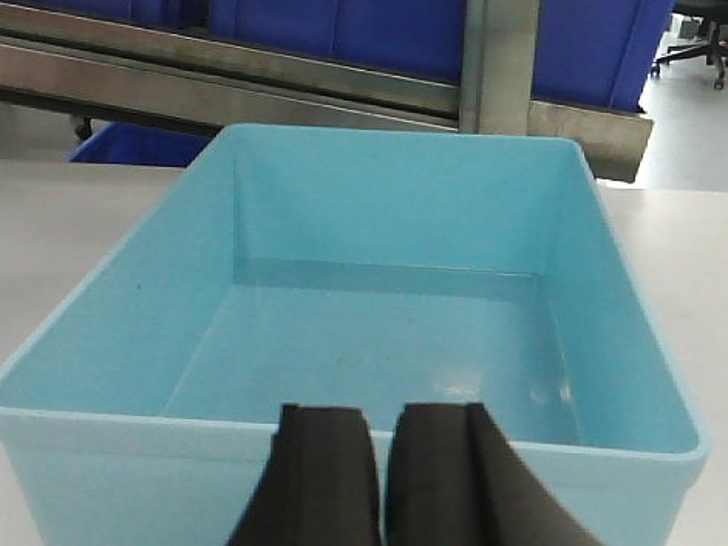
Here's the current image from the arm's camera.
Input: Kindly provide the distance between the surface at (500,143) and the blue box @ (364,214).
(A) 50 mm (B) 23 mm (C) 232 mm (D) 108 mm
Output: (D) 108 mm
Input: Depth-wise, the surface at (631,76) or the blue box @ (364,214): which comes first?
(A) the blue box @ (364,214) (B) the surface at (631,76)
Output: (A) the blue box @ (364,214)
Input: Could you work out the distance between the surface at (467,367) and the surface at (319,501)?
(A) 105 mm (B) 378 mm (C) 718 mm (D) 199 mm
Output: (B) 378 mm
